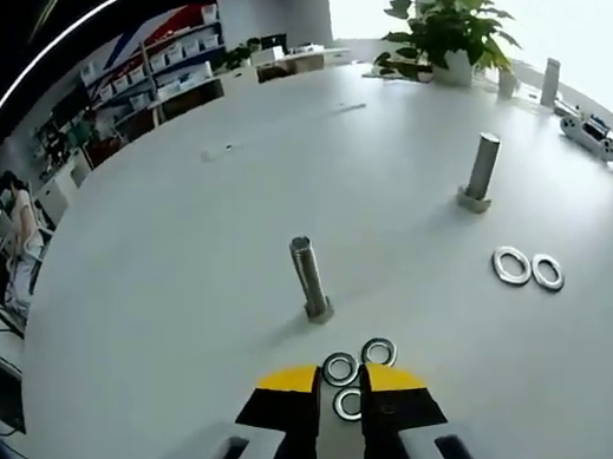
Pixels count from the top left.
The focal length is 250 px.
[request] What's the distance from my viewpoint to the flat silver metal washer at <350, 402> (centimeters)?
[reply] ~9.6 centimeters
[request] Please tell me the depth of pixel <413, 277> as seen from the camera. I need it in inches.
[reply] ~5.5 inches
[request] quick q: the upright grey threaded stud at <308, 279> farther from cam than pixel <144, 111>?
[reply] No
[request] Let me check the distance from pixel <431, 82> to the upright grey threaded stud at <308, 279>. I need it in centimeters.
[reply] ~77.4 centimeters
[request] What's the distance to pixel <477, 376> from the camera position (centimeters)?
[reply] ~8.8 centimeters
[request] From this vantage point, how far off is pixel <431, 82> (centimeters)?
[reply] ~59.2 centimeters
